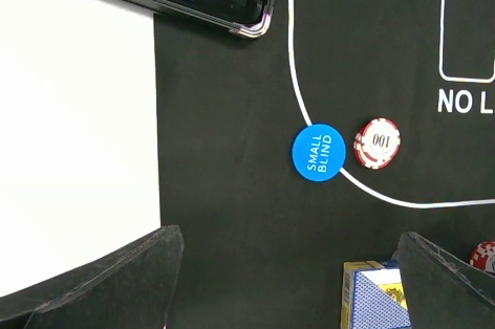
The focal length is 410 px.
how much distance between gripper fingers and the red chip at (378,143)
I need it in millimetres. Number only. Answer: 245
